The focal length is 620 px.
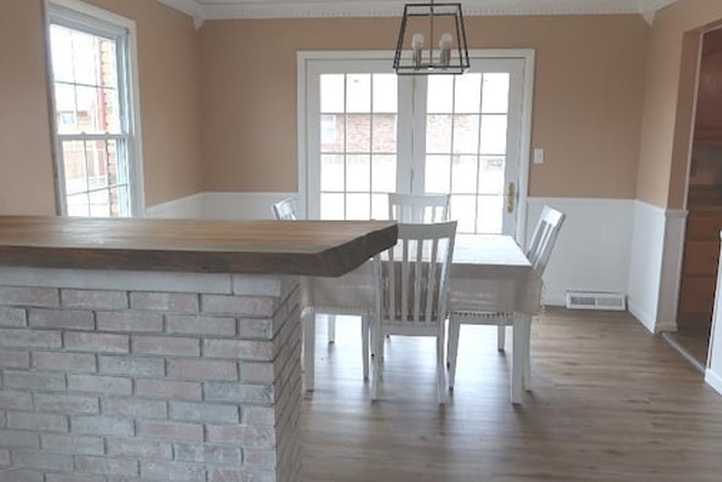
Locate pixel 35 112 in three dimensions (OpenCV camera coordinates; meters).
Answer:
(-1.57, -0.62, 2.94)

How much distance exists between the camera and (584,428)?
2993 mm

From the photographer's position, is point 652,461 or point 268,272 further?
point 652,461

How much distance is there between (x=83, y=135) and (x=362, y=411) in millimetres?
2173

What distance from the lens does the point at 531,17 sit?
4840 mm

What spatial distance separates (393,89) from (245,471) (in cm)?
387

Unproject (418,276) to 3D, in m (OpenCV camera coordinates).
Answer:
(0.29, 0.18, 3.12)

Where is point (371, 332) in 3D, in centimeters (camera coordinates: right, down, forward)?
(6, 55, 369)

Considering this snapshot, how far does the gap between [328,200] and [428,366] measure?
1988 mm

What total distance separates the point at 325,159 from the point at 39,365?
144 inches

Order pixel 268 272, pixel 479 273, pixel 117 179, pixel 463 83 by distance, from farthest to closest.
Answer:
1. pixel 463 83
2. pixel 117 179
3. pixel 479 273
4. pixel 268 272

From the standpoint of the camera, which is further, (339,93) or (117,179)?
(339,93)

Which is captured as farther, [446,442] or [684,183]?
[684,183]

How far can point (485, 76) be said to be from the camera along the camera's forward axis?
4.95 metres

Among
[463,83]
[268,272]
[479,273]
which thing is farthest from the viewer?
[463,83]

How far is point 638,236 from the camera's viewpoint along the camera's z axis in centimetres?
488

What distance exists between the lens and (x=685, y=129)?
4.24 metres

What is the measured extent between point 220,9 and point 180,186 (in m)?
1.49

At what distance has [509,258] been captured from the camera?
334 cm

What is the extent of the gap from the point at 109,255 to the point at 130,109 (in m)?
2.68

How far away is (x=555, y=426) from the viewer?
3008 mm

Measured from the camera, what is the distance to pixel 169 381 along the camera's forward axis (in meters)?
1.67

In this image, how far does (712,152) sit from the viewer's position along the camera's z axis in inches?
191
